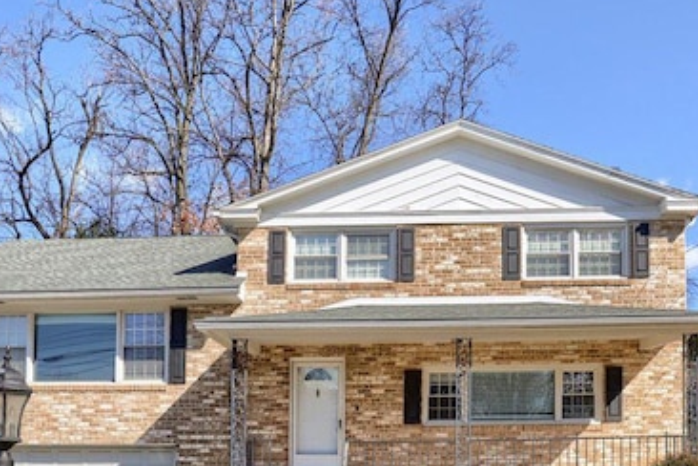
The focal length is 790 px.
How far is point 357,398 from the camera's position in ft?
47.9

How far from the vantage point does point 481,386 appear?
1457cm

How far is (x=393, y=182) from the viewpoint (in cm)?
1546

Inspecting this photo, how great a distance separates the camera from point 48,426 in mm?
15296

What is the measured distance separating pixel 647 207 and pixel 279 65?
18.3m

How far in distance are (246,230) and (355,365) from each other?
11.2 ft

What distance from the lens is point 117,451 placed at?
15362 millimetres

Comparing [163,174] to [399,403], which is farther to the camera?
[163,174]

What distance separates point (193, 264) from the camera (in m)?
16.7

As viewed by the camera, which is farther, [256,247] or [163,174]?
[163,174]

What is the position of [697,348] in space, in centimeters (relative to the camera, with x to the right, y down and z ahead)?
(567, 189, 1285)

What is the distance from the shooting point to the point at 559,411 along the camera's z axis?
14.3 metres

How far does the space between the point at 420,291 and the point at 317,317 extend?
2712mm

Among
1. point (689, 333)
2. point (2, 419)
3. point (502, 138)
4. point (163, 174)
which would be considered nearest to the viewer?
point (2, 419)

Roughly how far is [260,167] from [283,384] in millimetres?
15922

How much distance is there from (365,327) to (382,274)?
8.32 ft

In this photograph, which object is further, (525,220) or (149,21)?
(149,21)

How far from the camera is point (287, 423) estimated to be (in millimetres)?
14603

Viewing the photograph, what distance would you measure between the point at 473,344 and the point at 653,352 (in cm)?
327

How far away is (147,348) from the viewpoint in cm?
1545

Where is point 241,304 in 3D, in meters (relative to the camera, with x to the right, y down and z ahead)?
(-2.09, 1.39, 15.23)

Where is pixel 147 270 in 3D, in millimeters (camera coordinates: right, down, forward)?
(-4177, 780, 16320)

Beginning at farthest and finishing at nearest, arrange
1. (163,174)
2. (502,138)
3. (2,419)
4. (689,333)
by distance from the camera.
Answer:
(163,174) > (502,138) > (689,333) > (2,419)
